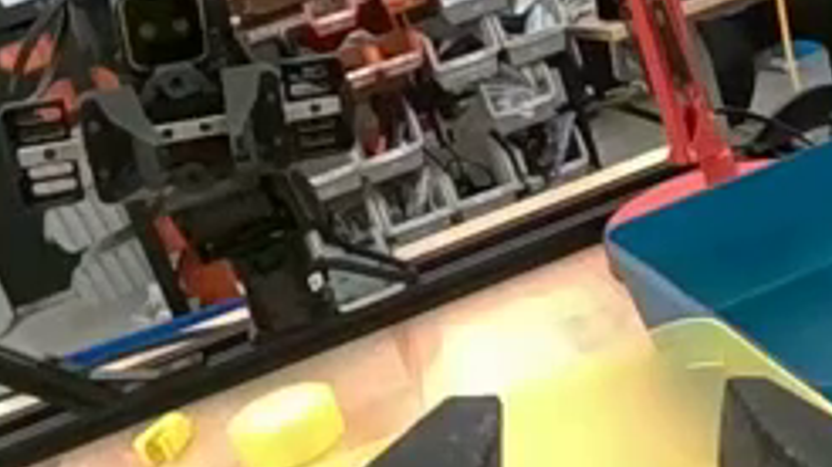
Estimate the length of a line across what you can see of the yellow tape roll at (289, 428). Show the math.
Real size: about 6.0 cm
Opposite edges: (237, 453), (337, 403)
Apparent size = sqrt((337 - 237)^2 + (453 - 403)^2) = 112 px
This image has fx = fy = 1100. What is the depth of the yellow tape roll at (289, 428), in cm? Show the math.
Distance from the camera = focal length * real size / apparent size = 1100 * 6.0 / 112 = 58.9 cm
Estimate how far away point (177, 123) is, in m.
0.583
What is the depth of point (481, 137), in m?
2.508
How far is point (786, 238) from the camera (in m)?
0.607
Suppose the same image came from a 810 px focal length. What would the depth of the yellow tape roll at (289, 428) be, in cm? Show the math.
Distance from the camera = focal length * real size / apparent size = 810 * 6.0 / 112 = 43.4 cm
